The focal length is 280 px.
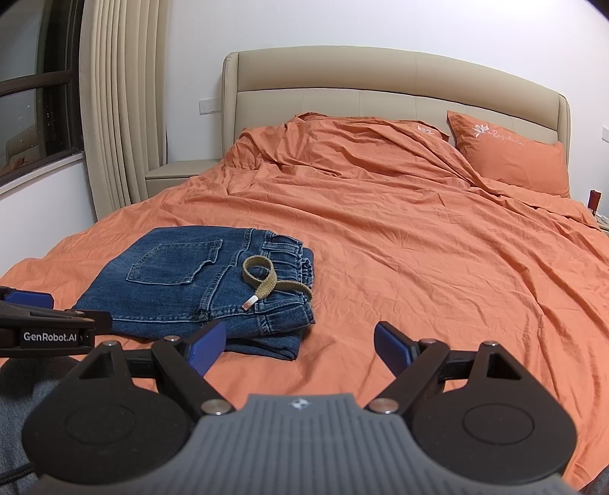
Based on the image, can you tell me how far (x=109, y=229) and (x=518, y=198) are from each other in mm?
1297

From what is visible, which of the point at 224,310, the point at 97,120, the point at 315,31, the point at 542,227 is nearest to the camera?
the point at 224,310

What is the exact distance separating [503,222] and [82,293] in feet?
3.103

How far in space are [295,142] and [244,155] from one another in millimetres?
225

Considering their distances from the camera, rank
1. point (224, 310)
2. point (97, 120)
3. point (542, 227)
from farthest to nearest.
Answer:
point (97, 120), point (542, 227), point (224, 310)

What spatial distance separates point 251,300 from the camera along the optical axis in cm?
30.4

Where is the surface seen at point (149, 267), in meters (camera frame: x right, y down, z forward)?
(-0.234, 0.019, 0.379)

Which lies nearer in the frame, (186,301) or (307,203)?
(186,301)

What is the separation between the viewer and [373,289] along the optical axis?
39.5 cm

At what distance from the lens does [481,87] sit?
1.026 m

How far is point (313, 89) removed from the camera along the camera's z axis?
1214 millimetres

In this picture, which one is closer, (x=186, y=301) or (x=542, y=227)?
(x=186, y=301)

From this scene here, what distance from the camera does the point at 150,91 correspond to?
1249mm

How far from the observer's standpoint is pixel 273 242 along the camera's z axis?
41.7 cm

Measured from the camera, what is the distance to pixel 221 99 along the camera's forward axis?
4.641 feet

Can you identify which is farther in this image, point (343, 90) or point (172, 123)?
point (172, 123)

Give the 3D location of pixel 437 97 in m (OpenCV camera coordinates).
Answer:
(0.660, -0.779, 1.117)

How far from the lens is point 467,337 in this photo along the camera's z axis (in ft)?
0.995

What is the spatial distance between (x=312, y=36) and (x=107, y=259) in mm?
1415

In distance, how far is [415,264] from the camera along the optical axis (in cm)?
45.5

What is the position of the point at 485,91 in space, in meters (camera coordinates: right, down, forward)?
(0.923, -0.831, 1.030)

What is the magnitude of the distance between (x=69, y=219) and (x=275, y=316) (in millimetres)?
1342

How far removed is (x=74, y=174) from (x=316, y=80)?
1.285 meters
